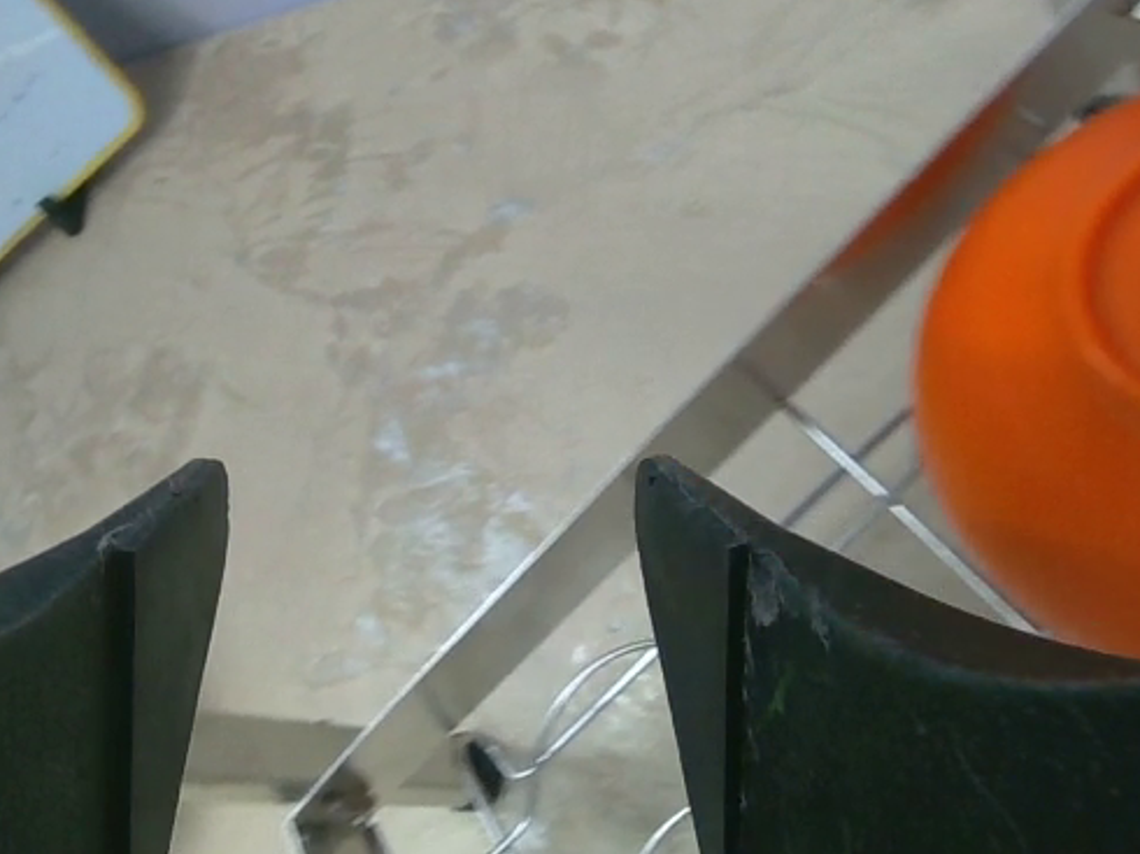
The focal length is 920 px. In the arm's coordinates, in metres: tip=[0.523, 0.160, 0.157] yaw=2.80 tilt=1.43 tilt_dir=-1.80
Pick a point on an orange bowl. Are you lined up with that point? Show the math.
Orange bowl: pixel (1038, 410)
Spot straight below the gripper: (770, 625)
Offset right in the image ≈ 0.081 m
Offset up in the image ≈ 0.003 m
Image right, in the arm's axes = (cos(yaw), sin(yaw)) = (cos(2.80), sin(2.80)) = (-0.942, 0.335)
Image up, in the arm's axes = (-sin(yaw), cos(yaw)) = (-0.335, -0.942)
Move = offset right × image right + offset up × image up = 0.081 × (-0.942, 0.335) + 0.003 × (-0.335, -0.942) = (-0.077, 0.024) m
Goal = tip + move = (0.523, 0.160) + (-0.077, 0.024) = (0.446, 0.184) m
Length of the move = √((-0.077)² + 0.024²) = 0.081 m
Lined up (within 0.02 m)? 0.081 ≥ 0.02, so no
